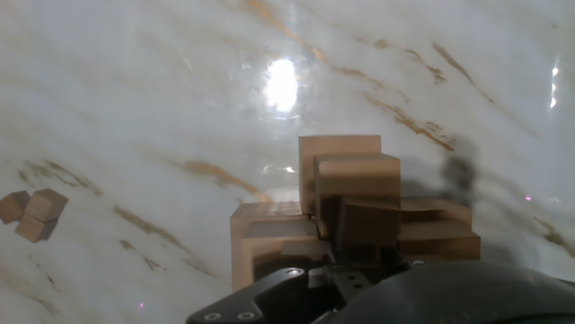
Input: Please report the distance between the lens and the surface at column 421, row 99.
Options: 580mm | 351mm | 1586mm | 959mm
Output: 351mm
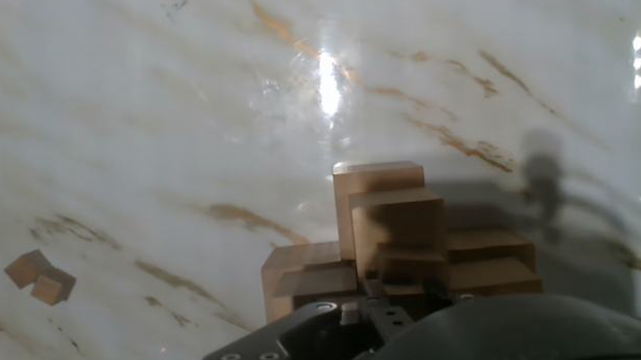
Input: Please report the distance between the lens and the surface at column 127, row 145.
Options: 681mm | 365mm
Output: 365mm
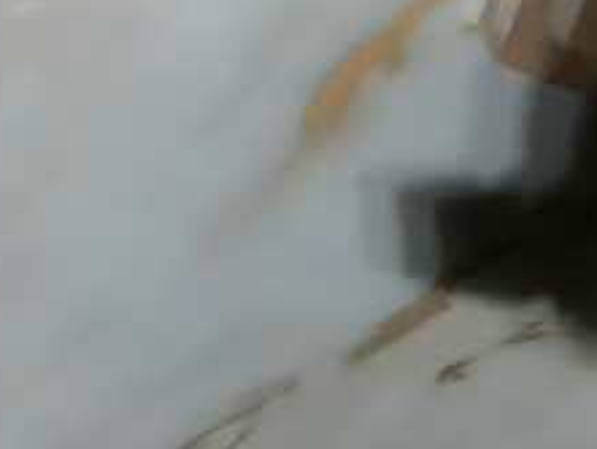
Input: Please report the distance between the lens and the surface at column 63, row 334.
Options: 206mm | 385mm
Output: 385mm
